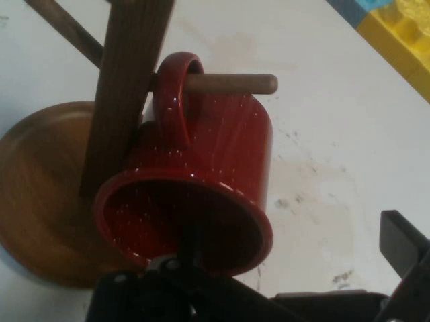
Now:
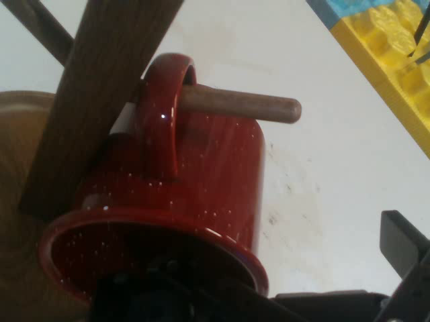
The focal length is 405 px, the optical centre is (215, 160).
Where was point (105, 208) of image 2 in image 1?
[137, 169]
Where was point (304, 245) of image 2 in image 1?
[330, 219]
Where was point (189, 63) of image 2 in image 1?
[193, 58]
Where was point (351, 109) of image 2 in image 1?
[374, 94]
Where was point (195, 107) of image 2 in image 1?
[197, 89]
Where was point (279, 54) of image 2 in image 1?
[299, 51]
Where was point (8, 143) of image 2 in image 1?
[68, 143]
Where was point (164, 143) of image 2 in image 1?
[175, 119]
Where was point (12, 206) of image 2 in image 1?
[74, 191]
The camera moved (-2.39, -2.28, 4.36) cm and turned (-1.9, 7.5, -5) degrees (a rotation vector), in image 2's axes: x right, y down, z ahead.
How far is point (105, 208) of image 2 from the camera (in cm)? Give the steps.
Same point in image 1: (137, 169)
Lens distortion: small
With the camera's turn undone = (137, 169) rotated by (1.9, -7.5, 5) degrees = (80, 146)
Shift in y = 146 - 208 = -62 px
Pixels from centre = 146 - 160 = -14 px
Depth = (focal length · move down - pixels from centre · move ahead) / shift = (405 · (-2.28) - (-14) · 4.36) / (-62) = (-923.4 - (-61.04)) / (-62) = -862.36 / (-62) = 13.9 cm
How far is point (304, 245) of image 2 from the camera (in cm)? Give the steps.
Same point in image 1: (330, 219)
Lens distortion: small
With the camera's turn undone = (330, 219) rotated by (1.9, -7.5, 5) degrees = (269, 211)
Shift in x = 269 - 304 = -35 px
Pixels from centre = 269 - 215 = 54 px
Depth = (focal length · move right - pixels from centre · move ahead) / shift = (405 · (-2.39) - 54 · 4.36) / (-35) = (-967.95 - 235.44) / (-35) = -1203.39 / (-35) = 34.4 cm
